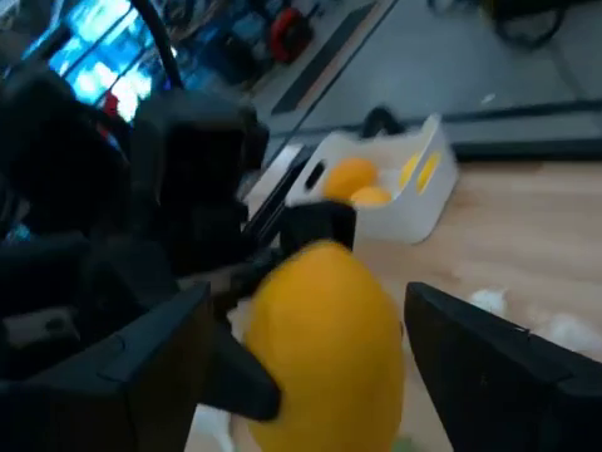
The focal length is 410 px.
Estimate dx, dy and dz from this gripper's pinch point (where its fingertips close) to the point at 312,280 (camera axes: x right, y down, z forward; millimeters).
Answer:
(0, -2, 22)

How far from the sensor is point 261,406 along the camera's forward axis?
116 mm

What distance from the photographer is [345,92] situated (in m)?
3.024

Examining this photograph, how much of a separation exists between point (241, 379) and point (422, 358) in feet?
0.173

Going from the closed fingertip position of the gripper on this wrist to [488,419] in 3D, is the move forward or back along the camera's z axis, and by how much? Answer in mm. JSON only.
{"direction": "back", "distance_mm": 35}

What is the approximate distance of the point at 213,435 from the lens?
1.495 feet

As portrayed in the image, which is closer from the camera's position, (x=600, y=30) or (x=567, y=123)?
(x=567, y=123)

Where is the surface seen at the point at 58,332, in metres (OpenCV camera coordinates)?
(-0.090, 0.039, 0.144)

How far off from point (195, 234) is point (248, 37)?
4776 millimetres

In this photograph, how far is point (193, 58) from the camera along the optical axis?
4650 mm

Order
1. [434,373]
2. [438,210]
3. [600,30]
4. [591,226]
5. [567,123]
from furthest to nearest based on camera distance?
[600,30], [567,123], [438,210], [591,226], [434,373]

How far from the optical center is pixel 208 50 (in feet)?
14.691

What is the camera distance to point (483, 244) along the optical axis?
432 mm

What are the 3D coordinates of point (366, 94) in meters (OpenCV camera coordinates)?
(0.437, -0.882, 2.780)

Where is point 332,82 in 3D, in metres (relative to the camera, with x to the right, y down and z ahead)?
(0.249, -1.145, 3.278)

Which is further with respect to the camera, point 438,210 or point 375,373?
point 438,210

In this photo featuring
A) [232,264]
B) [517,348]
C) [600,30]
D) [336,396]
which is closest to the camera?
[517,348]

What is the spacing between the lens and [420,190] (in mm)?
458

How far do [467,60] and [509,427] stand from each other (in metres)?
2.561

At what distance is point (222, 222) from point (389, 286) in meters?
0.313

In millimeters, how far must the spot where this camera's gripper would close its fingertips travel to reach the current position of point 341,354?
23

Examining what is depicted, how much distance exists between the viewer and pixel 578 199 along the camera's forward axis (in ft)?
1.313

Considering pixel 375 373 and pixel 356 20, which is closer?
pixel 375 373

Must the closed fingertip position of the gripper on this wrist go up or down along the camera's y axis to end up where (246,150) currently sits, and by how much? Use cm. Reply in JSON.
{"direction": "up", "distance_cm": 5.7}

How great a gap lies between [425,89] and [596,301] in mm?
2247

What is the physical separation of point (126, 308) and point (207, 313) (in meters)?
0.059

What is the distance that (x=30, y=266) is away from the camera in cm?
13.6
